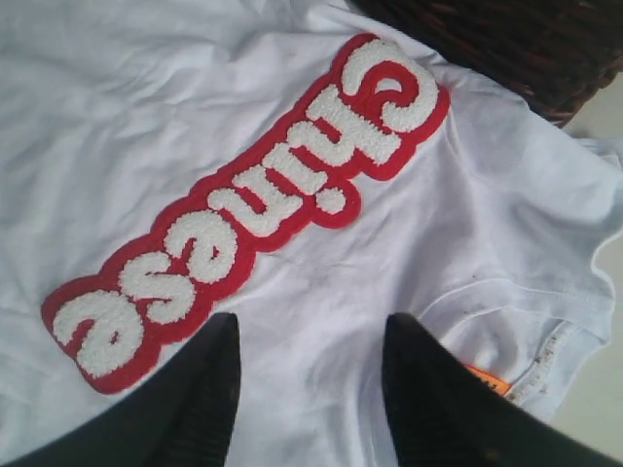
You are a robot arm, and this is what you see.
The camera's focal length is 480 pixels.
Prompt: In a selfie-style mirrored version of this photo, is the basket near (552, 51) on the right side?
a: yes b: no
Response: b

Prompt: Gust hitting the basket near (552, 51) on its centre-facing side: would it move right or left in the photo?
a: right b: left
Response: a

